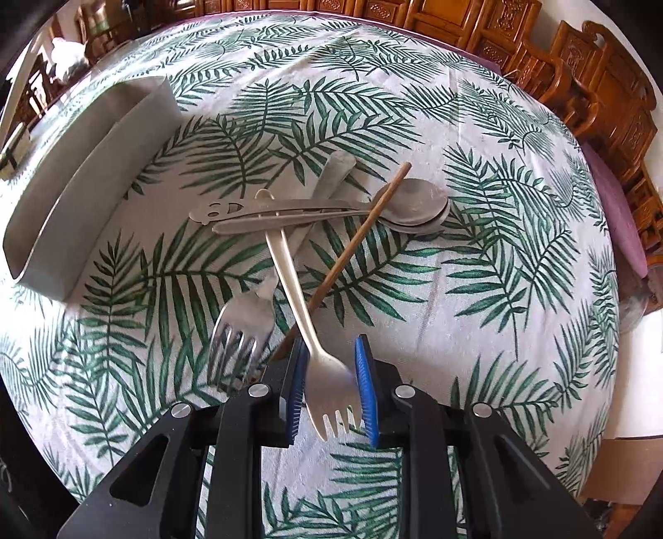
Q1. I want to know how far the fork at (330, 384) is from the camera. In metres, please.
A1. ~0.117 metres

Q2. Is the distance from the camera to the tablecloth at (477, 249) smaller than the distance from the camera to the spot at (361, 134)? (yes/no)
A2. Yes

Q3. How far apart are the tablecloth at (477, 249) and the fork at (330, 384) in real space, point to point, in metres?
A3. ~0.132 metres

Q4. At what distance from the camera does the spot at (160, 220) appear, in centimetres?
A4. ~14.6 centimetres

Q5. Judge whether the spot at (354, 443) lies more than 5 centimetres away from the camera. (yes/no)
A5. Yes

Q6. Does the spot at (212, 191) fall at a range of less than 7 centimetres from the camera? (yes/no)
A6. No

